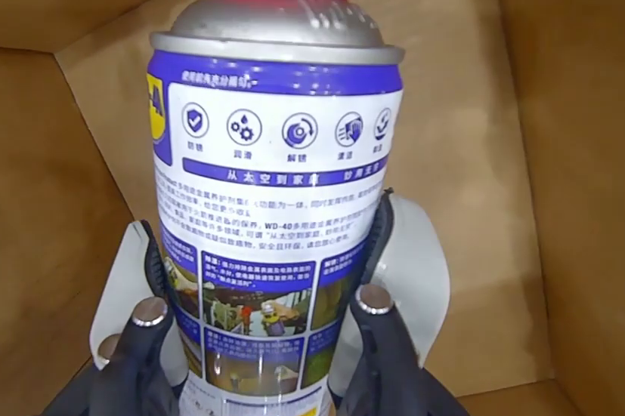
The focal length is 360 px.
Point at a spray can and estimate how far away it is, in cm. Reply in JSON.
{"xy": [276, 88], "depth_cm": 6.5}
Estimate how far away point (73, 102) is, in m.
0.20
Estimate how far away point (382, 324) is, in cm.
8.2
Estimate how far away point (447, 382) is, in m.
0.23
